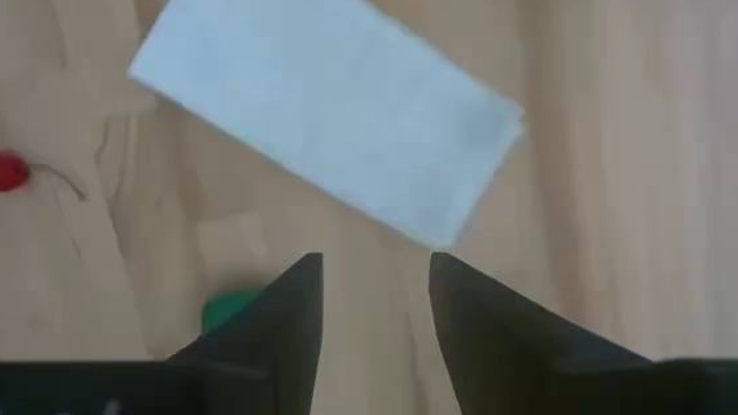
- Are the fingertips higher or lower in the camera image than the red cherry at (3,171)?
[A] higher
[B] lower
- [B]
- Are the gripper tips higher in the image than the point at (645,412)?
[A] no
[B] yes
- [B]
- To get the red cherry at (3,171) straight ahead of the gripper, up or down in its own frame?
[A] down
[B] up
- [A]
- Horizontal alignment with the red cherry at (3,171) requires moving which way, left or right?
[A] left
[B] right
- [A]
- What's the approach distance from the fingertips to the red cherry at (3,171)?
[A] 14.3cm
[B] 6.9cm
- [A]
